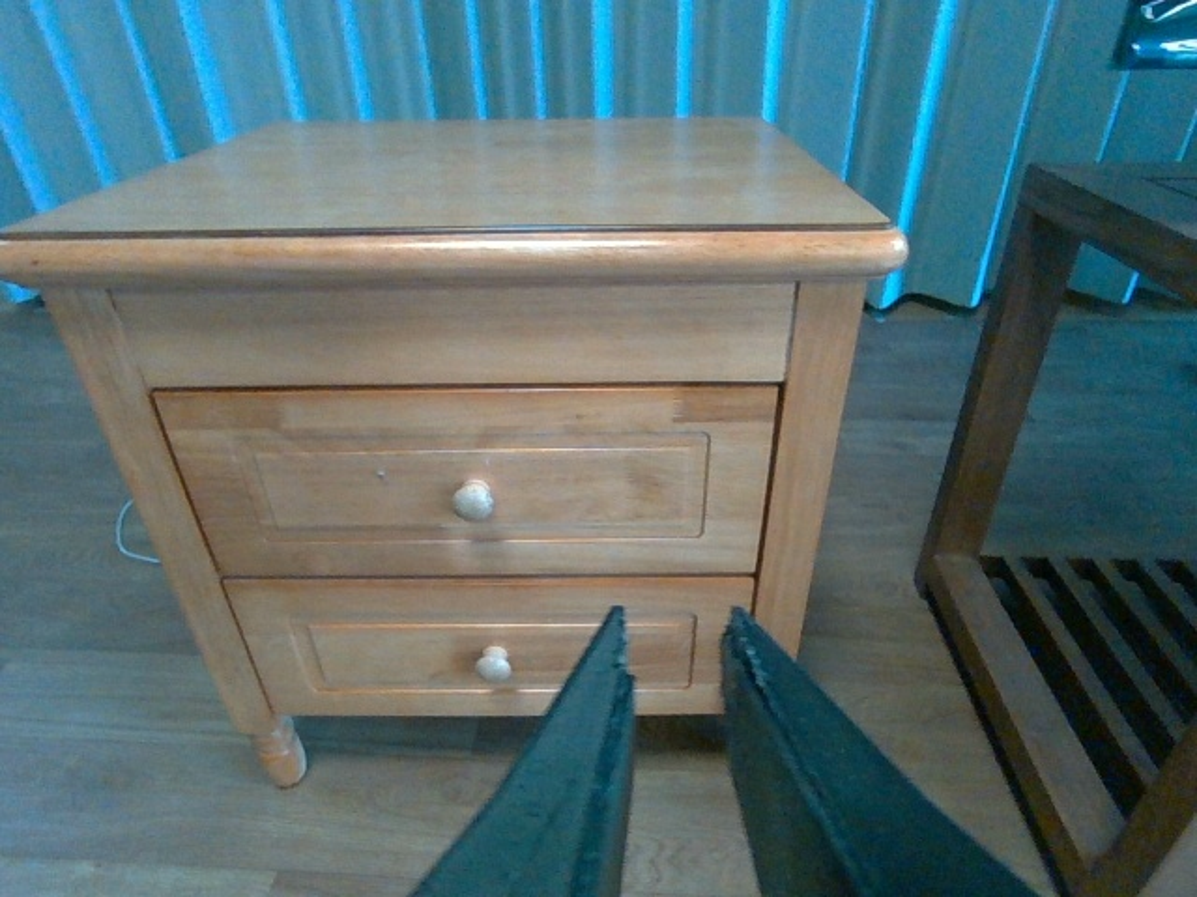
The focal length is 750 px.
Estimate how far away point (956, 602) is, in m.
0.79
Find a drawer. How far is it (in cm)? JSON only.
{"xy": [322, 481], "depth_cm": 46.9}
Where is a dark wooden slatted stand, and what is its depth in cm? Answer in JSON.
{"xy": [1074, 645], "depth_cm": 72.3}
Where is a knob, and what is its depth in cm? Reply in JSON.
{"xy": [492, 664], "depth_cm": 54.2}
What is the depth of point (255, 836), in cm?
62.9
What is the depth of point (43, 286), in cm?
38.6
